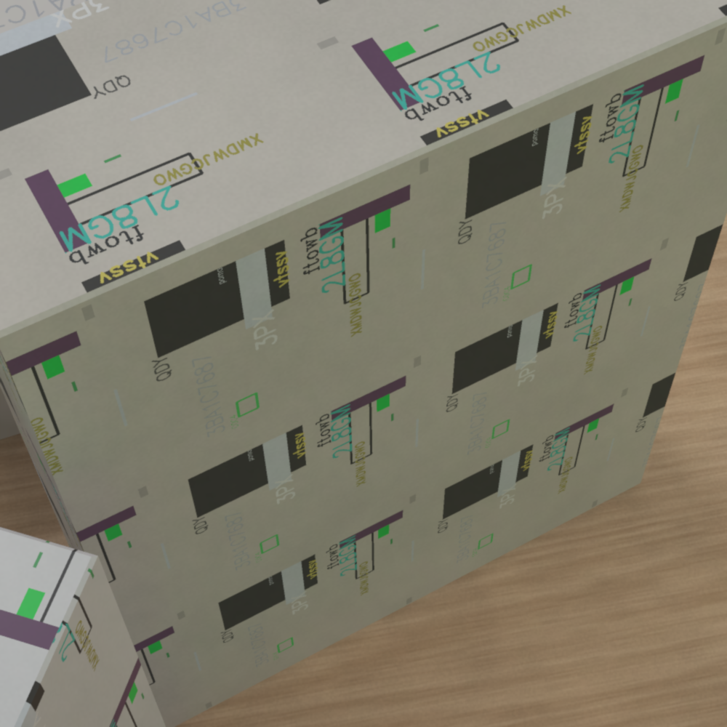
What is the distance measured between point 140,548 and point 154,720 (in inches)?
1.82

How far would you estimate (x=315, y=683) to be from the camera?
404mm

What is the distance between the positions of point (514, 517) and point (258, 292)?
170 millimetres

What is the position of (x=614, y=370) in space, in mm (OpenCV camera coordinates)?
(63, 2, 362)

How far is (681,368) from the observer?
0.458m

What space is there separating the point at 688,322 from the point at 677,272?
0.095 feet

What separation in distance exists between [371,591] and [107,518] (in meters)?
0.120

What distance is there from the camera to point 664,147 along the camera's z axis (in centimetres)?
28.9

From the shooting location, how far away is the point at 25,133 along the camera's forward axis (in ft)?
0.828

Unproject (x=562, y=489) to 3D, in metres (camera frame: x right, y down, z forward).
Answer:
(0.056, 0.036, 0.407)

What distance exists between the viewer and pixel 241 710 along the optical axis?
40.0 cm

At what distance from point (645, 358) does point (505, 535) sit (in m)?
0.076

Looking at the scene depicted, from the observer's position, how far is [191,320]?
0.830ft

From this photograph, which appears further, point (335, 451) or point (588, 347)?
point (588, 347)

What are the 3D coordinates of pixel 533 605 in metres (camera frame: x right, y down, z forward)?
(0.049, 0.070, 0.416)

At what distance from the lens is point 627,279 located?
0.326 metres

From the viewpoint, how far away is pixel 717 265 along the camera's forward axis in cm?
48.0

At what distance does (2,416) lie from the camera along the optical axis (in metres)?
0.437

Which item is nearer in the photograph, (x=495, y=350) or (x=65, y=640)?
(x=65, y=640)

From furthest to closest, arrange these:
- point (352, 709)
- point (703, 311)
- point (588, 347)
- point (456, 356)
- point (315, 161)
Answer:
point (703, 311), point (352, 709), point (588, 347), point (456, 356), point (315, 161)

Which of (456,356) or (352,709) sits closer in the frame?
(456,356)

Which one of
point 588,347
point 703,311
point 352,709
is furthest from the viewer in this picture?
point 703,311

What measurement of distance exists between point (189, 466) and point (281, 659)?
0.124 metres
